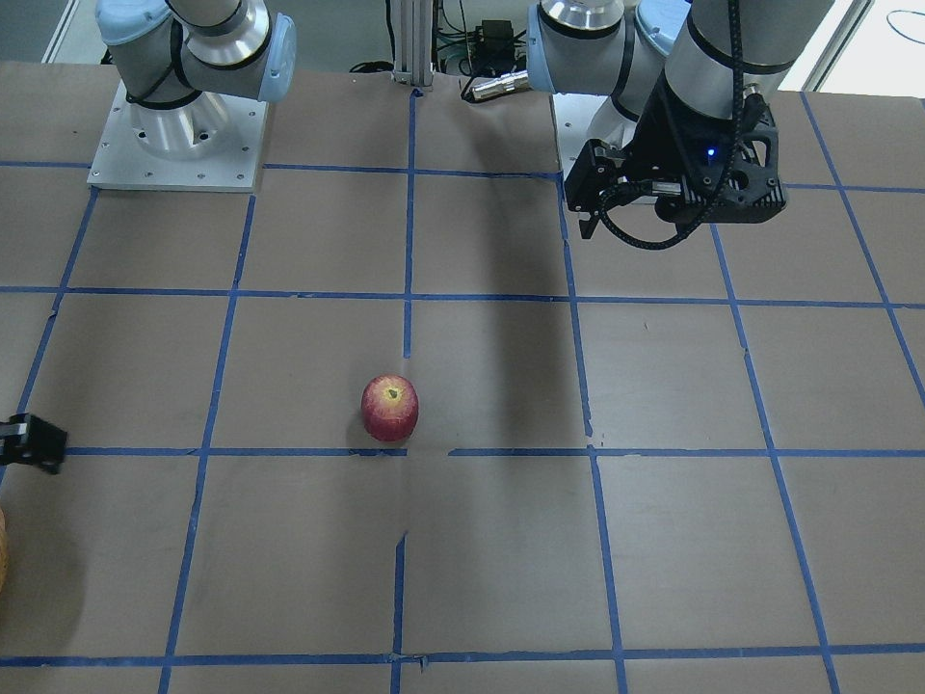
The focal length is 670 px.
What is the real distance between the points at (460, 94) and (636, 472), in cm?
71.9
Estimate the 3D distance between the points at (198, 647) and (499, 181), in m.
0.783
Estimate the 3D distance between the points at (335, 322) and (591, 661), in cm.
53.8
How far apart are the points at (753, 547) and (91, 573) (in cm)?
77.8
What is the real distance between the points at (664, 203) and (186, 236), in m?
0.785
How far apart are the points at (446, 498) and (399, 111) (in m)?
0.687
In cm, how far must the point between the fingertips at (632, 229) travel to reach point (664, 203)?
17.1
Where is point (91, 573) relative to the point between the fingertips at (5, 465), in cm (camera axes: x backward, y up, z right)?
-13.8, -14.7, 0.4
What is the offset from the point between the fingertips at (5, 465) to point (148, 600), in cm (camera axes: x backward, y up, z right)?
-12.3, -17.2, 7.7
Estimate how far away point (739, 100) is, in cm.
43.2
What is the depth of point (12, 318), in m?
0.920
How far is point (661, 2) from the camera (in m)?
0.952
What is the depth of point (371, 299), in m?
0.966
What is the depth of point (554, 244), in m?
1.032
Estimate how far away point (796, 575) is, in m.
0.800
